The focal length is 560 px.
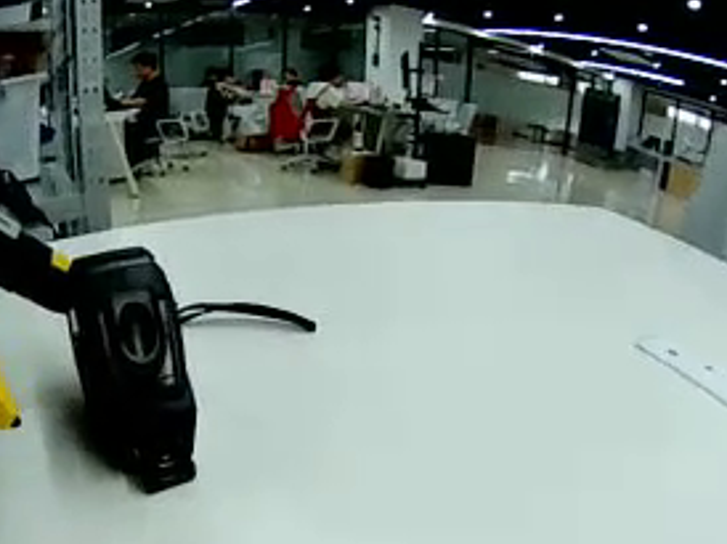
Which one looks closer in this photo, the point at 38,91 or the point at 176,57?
the point at 38,91

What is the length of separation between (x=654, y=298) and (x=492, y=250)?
18.7cm

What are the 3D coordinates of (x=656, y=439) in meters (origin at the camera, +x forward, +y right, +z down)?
(0.292, 0.178, 0.085)

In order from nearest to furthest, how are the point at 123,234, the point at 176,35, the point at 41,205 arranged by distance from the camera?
the point at 123,234 < the point at 41,205 < the point at 176,35

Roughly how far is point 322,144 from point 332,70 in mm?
1475

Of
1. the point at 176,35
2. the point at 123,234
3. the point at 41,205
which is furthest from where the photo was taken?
the point at 176,35

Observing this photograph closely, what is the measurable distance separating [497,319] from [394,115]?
4.80 meters

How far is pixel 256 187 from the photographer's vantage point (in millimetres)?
4326

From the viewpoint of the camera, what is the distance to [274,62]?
20.123 ft

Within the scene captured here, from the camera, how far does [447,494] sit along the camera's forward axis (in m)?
0.23

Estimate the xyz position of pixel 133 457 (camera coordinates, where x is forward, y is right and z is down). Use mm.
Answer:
(215, -98, 77)

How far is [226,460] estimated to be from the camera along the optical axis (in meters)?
0.23

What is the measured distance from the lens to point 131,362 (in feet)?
0.71

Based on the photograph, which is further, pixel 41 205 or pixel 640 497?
pixel 41 205

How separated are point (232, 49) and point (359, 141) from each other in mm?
2155

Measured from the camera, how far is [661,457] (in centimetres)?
27.4

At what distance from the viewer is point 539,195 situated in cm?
469.7

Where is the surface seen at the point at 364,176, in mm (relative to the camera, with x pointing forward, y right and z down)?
(4763, 28, -819)

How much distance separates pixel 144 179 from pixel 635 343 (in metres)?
4.67

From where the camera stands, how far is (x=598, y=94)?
6.15m

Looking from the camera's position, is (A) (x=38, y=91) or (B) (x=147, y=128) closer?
(A) (x=38, y=91)

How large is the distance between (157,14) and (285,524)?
668.4 centimetres

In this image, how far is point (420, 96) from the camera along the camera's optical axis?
5261 mm
